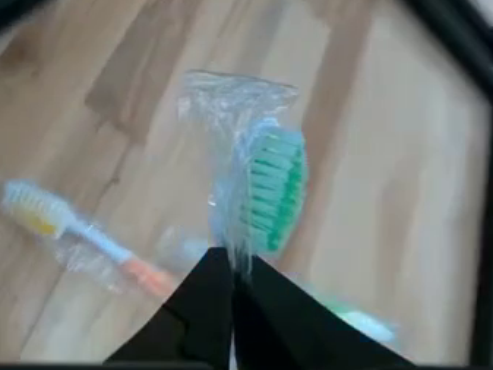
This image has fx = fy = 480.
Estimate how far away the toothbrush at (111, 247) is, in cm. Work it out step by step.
Actual span ≈ 9.3 cm
Opposite edges: (4, 193), (172, 278)
Span in the image = sqrt((172 - 4)^2 + (278 - 193)^2) = 188 px
Distance from the camera = focal length * actual span / span in the image = 480 * 9.3 / 188 = 23.7 cm
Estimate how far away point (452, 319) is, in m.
0.374
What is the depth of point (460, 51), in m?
0.466
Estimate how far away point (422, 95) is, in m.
0.424
